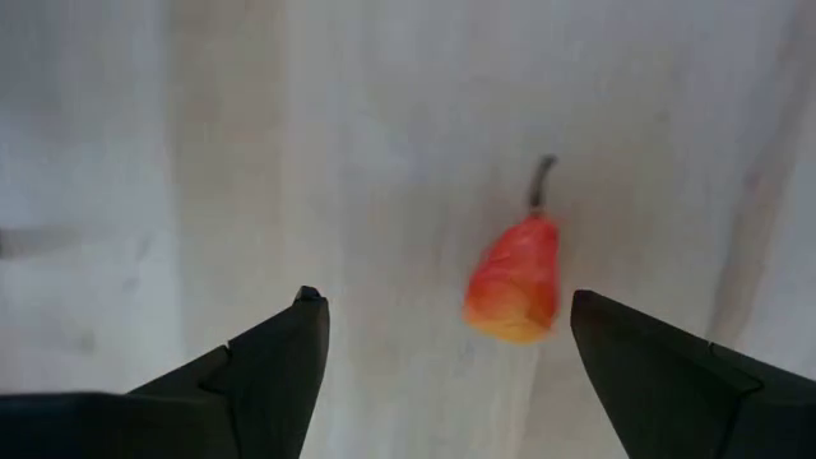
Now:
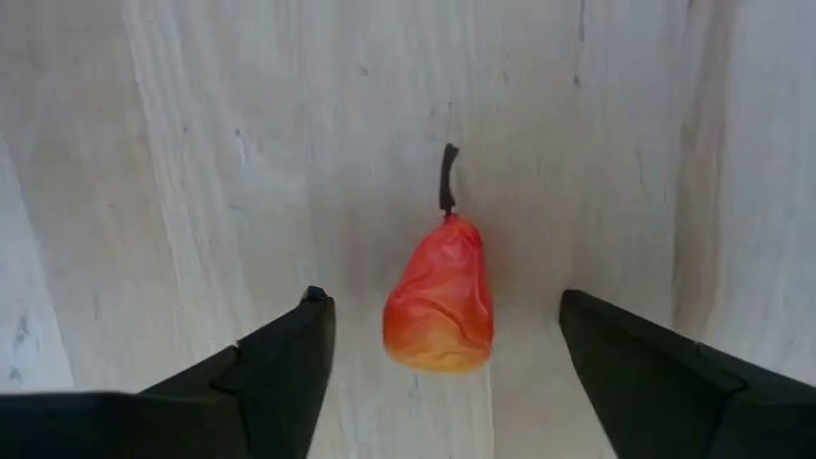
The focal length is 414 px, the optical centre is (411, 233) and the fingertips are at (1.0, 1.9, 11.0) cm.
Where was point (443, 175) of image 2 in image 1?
[535, 177]
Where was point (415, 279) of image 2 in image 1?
[497, 260]
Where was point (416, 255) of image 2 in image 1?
[500, 241]
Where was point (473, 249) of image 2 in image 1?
[553, 241]
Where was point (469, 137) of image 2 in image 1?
[564, 148]
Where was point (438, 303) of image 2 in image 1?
[513, 282]
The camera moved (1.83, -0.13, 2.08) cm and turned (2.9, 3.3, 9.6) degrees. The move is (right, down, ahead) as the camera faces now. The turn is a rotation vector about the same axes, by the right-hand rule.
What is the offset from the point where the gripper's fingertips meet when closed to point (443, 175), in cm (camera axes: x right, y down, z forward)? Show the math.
Same point in image 1: (535, 177)
Lens distortion: small
Without the rotation = (535, 177) rotated by (-2.9, -3.3, -9.6) degrees = (500, 181)
Shift in x = 500 − 443 = 57 px
Pixels from centre = 500 − 411 = 89 px
Depth = (focal length × move right − pixels from centre × move ahead) / shift = (414 × 1.83 − 89 × 2.08) / 57 = (757.62 − 185.12) / 57 = 572.5 / 57 = 10.0 cm
Right of the camera = (x − centre x) × depth / focal length = (443 − 411) × 10.0 / 414 = 0.8 cm
Down from the camera = (y − centre y) × depth / focal length = (175 − 233) × 10.0 / 414 = -1.4 cm
From the fingertips = (right, down, depth) − fingertips = (0.8, -1.4, 10.0) − (1.0, 1.9, 11.0) = (-0.2, -3.3, -1.0) cm
Is that point where the fingertips would close? no
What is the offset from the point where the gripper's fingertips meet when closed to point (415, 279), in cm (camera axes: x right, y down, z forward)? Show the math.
Same point in image 1: (497, 260)
Lens distortion: small
Without the rotation = (497, 260) rotated by (-2.9, -3.3, -9.6) degrees = (478, 268)
Shift in x = 478 − 415 = 63 px
Pixels from centre = 478 − 411 = 67 px
Depth = (focal length × move right − pixels from centre × move ahead) / shift = (414 × 1.83 − 67 × 2.08) / 63 = (757.62 − 139.36) / 63 = 618.26 / 63 = 9.8 cm
Right of the camera = (x − centre x) × depth / focal length = (415 − 411) × 9.8 / 414 = 0.1 cm
Down from the camera = (y − centre y) × depth / focal length = (279 − 233) × 9.8 / 414 = 1.1 cm
From the fingertips = (right, down, depth) − fingertips = (0.1, 1.1, 9.8) − (1.0, 1.9, 11.0) = (-0.9, -0.8, -1.2) cm
Is that point where the fingertips would close? maybe
